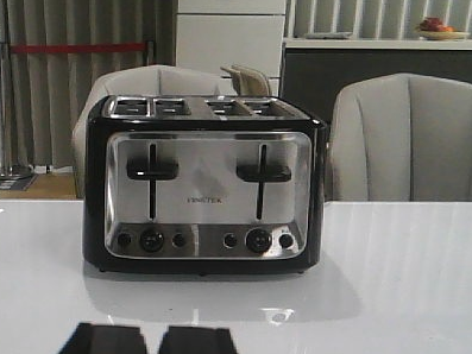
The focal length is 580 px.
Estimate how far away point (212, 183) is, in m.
0.611
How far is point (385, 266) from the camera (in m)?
0.689
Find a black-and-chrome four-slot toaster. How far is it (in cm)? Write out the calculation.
Position in the image: (205, 184)
Edge pixels: (85, 182), (322, 187)
Apparent span = sqrt((322 - 85)^2 + (187 - 182)^2) = 237 px
Real span ≈ 25.0 cm
Distance from the camera = focal length * real span / apparent span = 580 * 25.0 / 237 = 61.2 cm
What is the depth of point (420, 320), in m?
0.564
